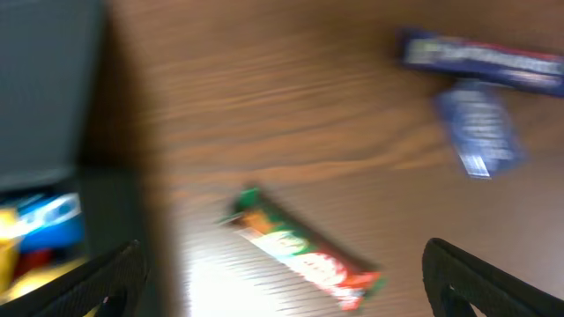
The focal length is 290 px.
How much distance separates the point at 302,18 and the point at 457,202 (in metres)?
0.216

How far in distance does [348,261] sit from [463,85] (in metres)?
0.182

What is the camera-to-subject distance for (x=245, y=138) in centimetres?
25.8

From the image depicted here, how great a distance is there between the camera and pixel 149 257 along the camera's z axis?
261mm

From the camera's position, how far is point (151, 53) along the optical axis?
0.851 feet

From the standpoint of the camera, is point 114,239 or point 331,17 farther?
point 331,17

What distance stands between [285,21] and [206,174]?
15.5cm

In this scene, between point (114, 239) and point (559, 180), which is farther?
point (559, 180)

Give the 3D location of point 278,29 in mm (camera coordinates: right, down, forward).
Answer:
(-1, -115, 256)

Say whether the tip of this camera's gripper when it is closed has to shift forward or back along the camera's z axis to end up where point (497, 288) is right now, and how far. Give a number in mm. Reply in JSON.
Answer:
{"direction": "back", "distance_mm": 33}

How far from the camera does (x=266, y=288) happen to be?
0.259 meters

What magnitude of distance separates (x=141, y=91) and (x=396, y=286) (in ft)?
0.957

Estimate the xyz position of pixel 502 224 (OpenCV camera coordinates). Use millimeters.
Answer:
(200, 61, 254)

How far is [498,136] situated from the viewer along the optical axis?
24.6 centimetres

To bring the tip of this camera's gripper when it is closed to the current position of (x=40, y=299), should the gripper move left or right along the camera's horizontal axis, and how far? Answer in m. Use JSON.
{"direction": "left", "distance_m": 0.050}

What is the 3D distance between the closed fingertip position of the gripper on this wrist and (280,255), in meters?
0.153

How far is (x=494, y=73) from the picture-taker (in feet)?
0.765

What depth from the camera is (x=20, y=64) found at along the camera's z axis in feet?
0.738

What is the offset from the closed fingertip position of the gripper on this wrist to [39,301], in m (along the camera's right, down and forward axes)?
(-0.050, -0.005, -0.036)

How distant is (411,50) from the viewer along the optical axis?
0.242 m

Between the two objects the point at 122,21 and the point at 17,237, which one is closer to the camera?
the point at 17,237

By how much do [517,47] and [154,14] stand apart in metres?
0.327

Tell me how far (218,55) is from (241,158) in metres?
0.096

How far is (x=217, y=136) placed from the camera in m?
0.259

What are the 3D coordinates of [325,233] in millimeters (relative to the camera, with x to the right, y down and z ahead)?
(42, 69, 258)
